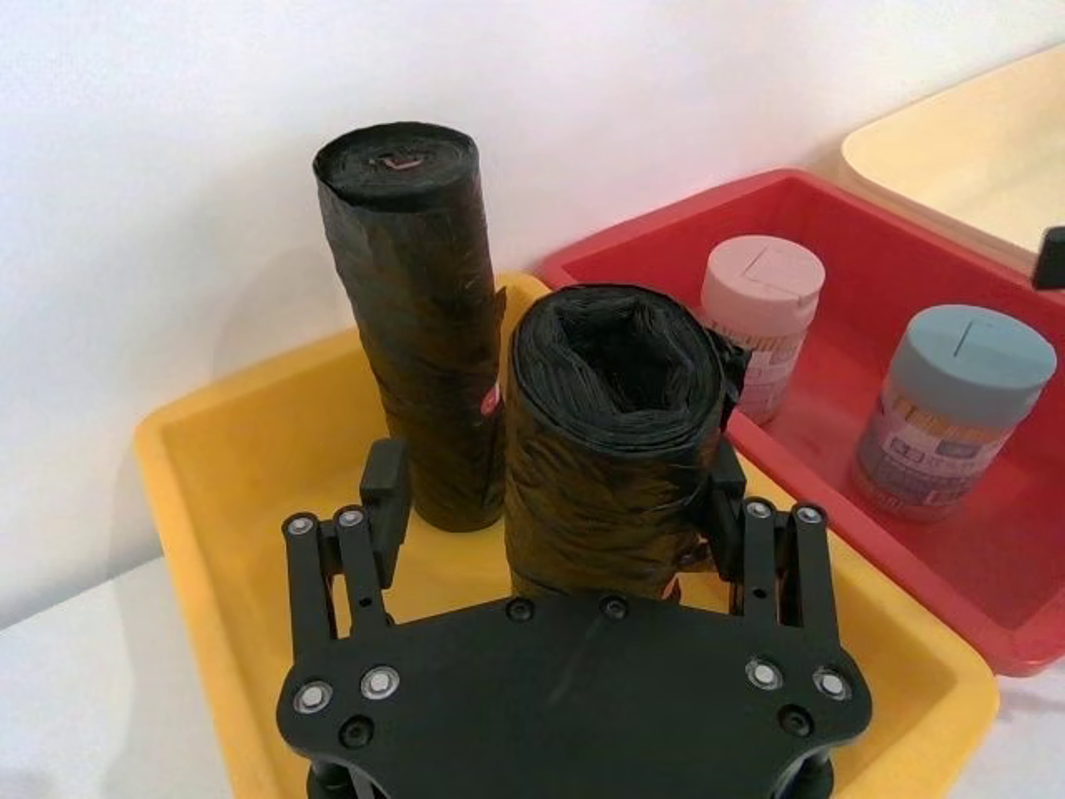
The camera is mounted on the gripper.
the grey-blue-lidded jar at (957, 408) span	91 mm.
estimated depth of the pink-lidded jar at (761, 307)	280 mm.
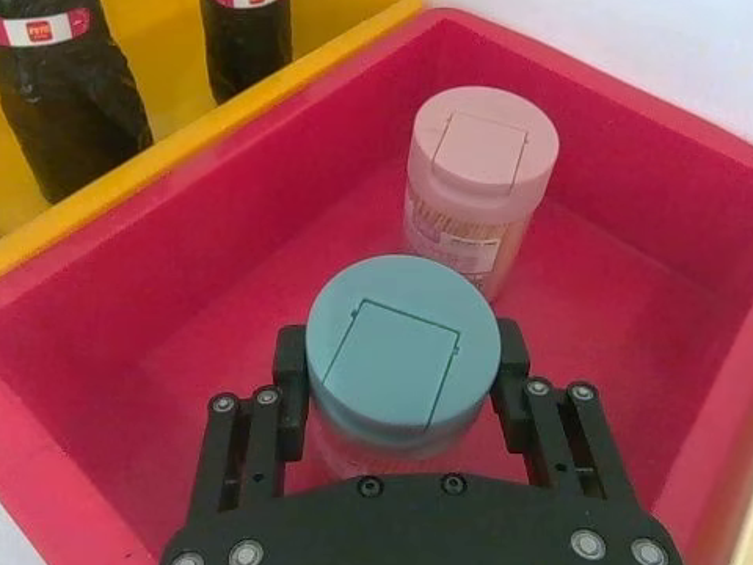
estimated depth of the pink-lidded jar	198 mm.
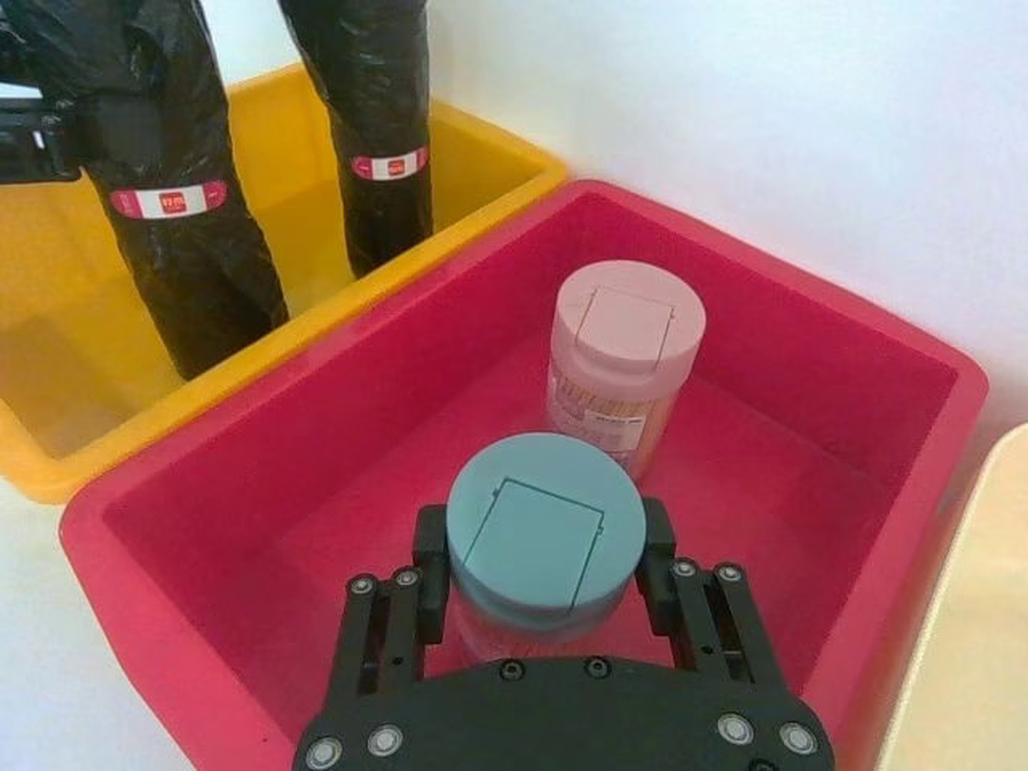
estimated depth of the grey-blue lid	149 mm.
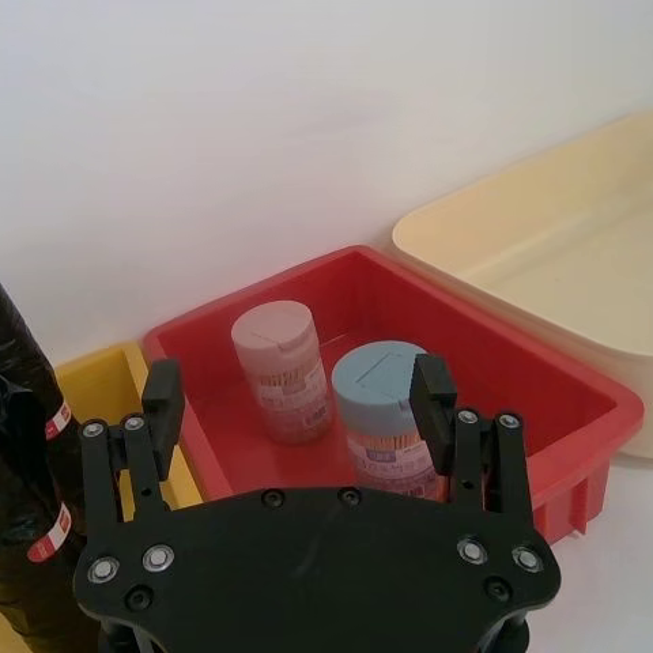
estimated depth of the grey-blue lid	245 mm.
